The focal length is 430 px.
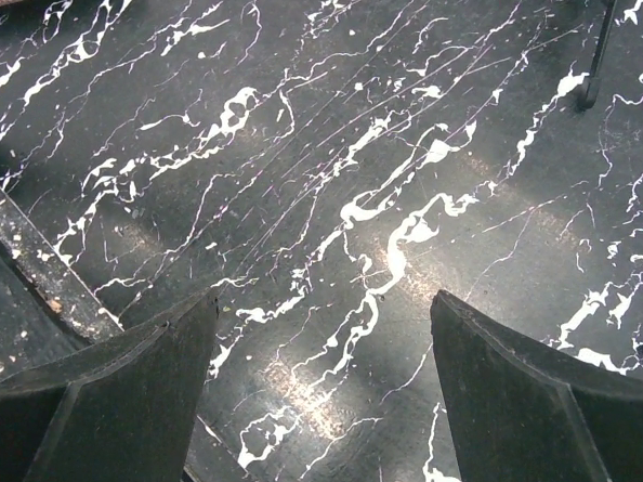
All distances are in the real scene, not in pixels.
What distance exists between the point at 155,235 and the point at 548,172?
0.292m

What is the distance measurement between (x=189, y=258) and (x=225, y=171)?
0.072 m

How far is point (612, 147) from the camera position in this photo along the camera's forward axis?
0.958 ft

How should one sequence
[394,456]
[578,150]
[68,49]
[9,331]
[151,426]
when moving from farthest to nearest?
[68,49] → [9,331] → [578,150] → [394,456] → [151,426]

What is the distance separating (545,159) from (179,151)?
27.5 cm

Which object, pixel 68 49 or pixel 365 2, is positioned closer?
pixel 365 2

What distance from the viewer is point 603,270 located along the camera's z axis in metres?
0.276

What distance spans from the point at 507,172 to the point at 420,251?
0.276 feet

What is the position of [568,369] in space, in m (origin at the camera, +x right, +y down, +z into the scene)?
(0.047, 0.024, 0.079)

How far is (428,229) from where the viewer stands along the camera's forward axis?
29.8cm

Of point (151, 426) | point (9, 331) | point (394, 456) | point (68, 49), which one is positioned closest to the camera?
point (151, 426)

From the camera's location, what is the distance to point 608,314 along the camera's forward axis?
270 millimetres

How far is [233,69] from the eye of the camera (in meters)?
0.348

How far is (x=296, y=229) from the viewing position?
0.312m

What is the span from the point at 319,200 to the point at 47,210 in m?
0.225

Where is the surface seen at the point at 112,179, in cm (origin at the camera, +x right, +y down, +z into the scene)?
(-16.9, -5.0, 34.3)

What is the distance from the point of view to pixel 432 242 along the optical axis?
0.296 meters

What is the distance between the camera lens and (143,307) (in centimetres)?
31.6

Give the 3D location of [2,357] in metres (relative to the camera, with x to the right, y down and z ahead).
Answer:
(-0.246, 0.090, 0.326)

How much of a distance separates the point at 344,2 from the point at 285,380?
300 mm

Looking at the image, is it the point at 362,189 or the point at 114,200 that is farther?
the point at 114,200

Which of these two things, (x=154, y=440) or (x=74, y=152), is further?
(x=74, y=152)

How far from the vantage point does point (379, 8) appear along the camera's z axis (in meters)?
0.341
